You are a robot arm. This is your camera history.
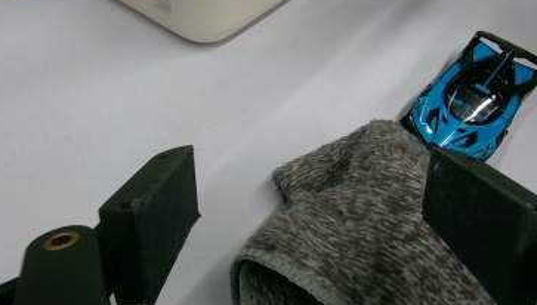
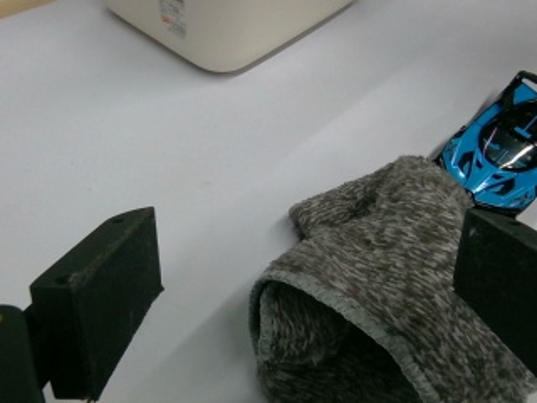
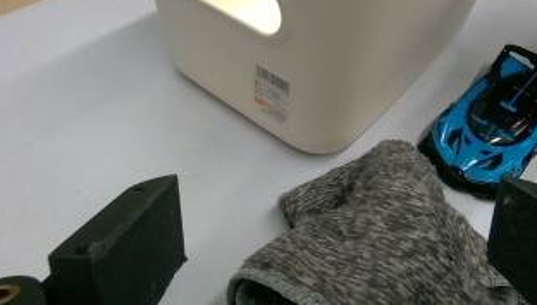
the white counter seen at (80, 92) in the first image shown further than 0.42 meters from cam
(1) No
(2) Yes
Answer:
(1)
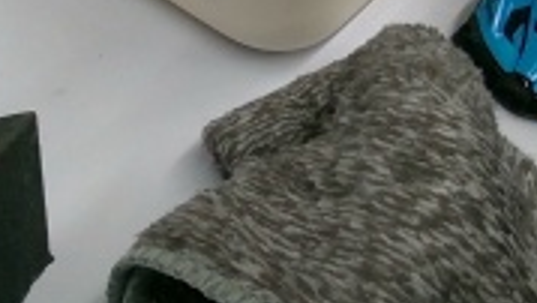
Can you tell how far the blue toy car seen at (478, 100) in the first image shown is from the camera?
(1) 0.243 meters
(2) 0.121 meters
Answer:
(1)
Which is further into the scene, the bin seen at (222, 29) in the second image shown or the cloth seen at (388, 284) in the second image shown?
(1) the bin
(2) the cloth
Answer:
(1)
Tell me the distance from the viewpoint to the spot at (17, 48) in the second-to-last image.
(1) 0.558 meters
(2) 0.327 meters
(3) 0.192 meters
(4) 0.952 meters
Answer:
(2)
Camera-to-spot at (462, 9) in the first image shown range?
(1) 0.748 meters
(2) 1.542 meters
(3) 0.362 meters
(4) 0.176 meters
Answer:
(3)
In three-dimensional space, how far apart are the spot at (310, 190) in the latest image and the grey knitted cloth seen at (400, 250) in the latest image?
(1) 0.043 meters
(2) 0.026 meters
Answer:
(2)
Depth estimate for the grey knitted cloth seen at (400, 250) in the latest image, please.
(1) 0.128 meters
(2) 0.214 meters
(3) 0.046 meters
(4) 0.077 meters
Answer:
(1)
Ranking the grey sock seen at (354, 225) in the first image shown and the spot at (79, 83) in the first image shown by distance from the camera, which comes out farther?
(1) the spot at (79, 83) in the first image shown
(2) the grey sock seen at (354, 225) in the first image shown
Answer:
(1)
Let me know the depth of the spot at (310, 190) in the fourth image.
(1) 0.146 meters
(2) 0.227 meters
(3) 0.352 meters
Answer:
(1)
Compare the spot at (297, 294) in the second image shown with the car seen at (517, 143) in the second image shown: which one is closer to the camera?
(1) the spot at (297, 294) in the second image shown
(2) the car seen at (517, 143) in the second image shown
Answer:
(1)
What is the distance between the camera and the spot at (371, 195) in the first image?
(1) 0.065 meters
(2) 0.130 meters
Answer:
(2)
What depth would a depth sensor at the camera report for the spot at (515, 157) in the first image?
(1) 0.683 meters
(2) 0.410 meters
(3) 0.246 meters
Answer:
(3)
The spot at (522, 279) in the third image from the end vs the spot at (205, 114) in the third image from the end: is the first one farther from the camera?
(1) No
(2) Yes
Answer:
(1)
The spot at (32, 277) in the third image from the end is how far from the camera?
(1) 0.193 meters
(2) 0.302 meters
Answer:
(1)
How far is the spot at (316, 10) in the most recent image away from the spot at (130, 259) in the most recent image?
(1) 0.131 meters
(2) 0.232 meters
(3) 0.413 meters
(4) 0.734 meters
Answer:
(1)
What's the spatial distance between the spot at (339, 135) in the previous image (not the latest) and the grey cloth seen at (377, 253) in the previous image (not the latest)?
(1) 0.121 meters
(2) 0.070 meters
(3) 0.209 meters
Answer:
(1)
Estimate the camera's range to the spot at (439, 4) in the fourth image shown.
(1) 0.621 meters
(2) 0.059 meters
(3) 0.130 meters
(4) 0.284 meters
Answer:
(4)
